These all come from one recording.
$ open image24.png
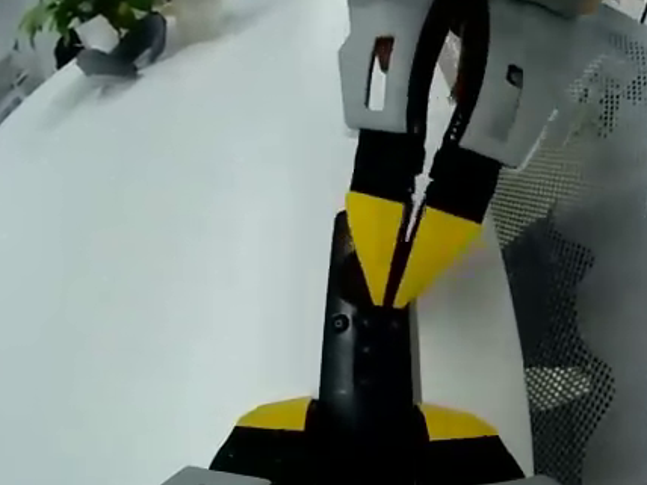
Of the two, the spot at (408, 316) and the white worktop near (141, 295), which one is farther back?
The white worktop near (141, 295).
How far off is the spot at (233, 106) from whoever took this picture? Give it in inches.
11.3 in.
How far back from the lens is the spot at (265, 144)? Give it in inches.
9.6 in.
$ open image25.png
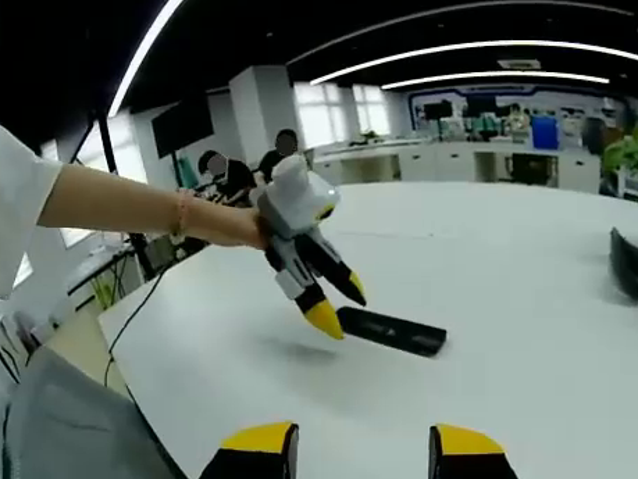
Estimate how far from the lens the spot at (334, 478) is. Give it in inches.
6.9 in.
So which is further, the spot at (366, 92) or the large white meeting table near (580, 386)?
The spot at (366, 92).
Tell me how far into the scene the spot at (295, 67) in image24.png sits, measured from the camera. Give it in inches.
13.3 in.
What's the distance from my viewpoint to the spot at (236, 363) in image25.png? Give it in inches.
13.7 in.
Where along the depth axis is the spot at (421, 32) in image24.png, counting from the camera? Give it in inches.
3.6 in.
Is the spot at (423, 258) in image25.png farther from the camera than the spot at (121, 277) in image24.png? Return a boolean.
True
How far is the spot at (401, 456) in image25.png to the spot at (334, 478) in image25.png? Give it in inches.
2.3 in.
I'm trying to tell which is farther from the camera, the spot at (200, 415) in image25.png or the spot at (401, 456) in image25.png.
The spot at (200, 415) in image25.png.
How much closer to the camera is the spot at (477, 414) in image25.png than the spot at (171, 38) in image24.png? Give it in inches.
9.4 in.
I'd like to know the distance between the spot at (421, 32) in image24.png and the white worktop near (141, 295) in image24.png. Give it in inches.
7.7 in.
